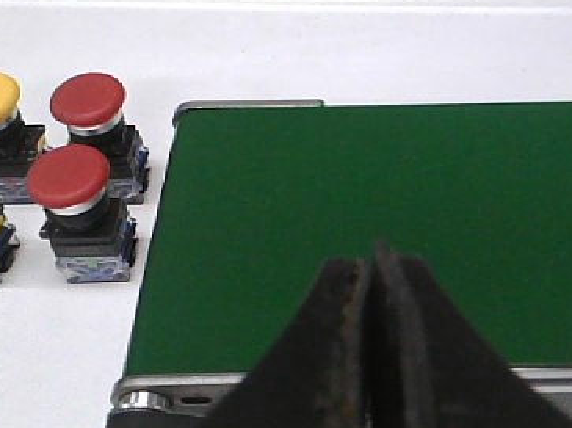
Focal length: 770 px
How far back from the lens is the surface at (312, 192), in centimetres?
Approximately 36.9 centimetres.
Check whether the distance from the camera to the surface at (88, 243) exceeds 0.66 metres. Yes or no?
No.
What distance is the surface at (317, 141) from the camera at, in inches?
Approximately 15.3 inches.
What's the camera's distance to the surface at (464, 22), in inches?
Approximately 21.3 inches.
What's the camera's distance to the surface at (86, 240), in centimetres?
Approximately 40.0 centimetres.
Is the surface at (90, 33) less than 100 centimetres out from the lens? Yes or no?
Yes.
